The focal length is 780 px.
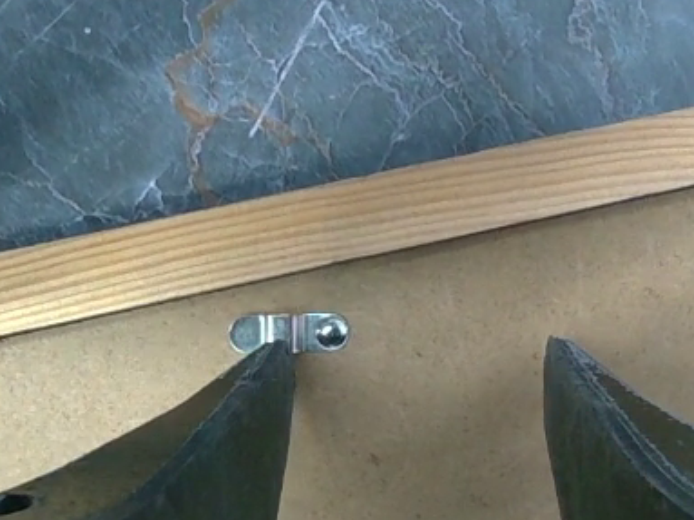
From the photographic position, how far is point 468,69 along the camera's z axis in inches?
6.53

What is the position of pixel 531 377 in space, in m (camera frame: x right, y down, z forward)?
(0.038, 0.024, 0.156)

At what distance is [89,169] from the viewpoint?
0.554 feet

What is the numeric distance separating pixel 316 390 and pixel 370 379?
0.011 metres

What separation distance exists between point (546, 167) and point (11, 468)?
0.118m

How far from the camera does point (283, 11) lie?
0.168 meters

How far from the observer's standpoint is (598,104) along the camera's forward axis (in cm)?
16.4

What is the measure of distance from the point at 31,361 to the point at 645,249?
124 mm

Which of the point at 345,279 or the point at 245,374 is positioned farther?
the point at 345,279

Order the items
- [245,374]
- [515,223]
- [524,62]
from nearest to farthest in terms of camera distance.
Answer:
[245,374]
[515,223]
[524,62]

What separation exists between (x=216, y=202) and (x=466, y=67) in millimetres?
60

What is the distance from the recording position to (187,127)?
0.168m

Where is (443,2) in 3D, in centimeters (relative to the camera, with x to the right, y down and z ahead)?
(2.1, -5.5, 16.6)

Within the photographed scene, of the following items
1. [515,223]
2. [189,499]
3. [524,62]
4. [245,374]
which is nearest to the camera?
[189,499]

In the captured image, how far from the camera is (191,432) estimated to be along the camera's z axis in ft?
0.324

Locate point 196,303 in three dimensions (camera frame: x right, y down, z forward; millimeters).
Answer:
(-29, 9, 158)

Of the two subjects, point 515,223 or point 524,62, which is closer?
point 515,223

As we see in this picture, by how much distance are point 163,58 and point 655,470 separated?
130 mm

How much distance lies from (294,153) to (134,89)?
0.036 meters

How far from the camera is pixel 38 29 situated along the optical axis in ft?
0.558

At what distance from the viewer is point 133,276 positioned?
0.485ft

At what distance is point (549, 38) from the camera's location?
165 mm
